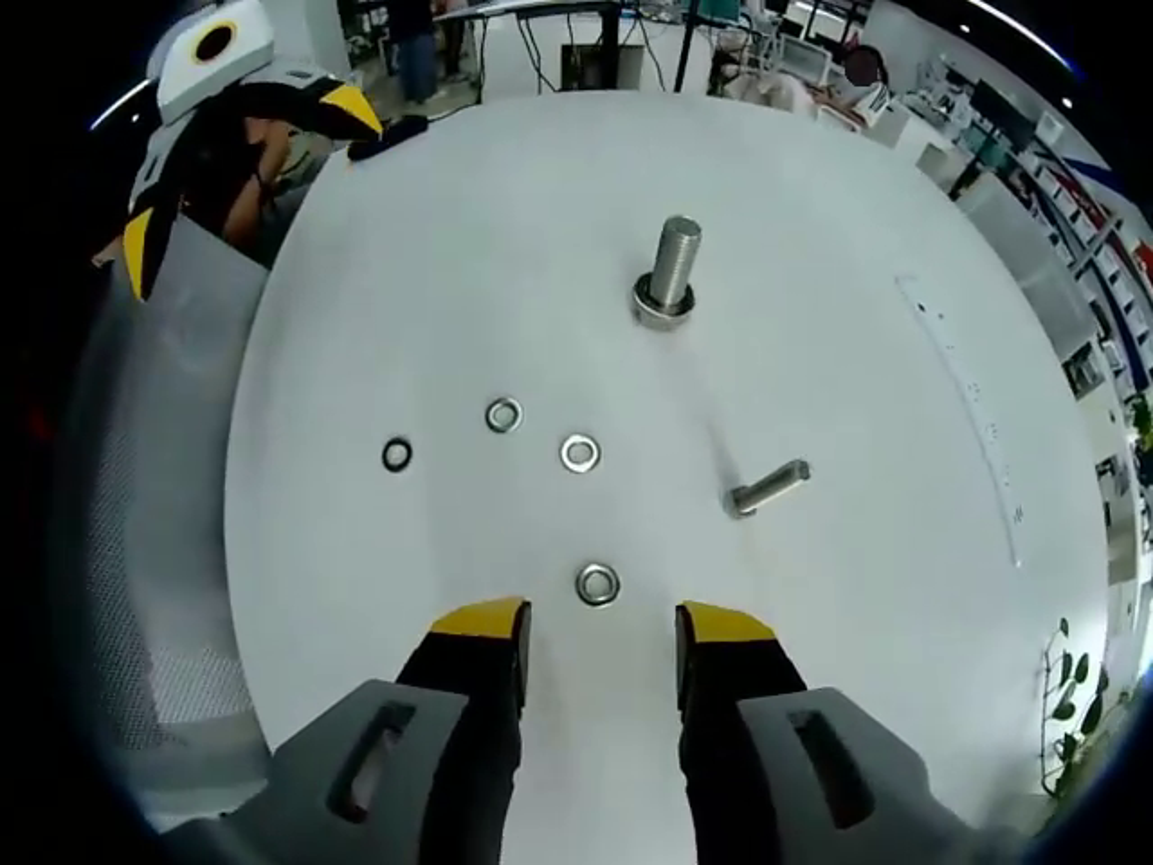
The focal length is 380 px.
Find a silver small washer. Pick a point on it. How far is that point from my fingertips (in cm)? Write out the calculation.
Where the fingertips would meet: pixel (601, 613), depth ~ 12.5 cm
Silver small washer: pixel (590, 575), depth ~ 15.9 cm
Ahead = object depth - fingertip depth = 15.9 - 12.5 = 3.4 cm
Right of the fingertips ~ -0.4 cm
Down from the fingertips ~ -0.2 cm
Distance = sqrt(ahead**2 + right**2 + down**2) = sqrt(3.4**2 + (-0.4)**2 + (-0.2)**2) = 3.4 cm
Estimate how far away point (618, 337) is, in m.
0.205
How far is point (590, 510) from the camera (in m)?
0.170
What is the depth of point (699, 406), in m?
0.190
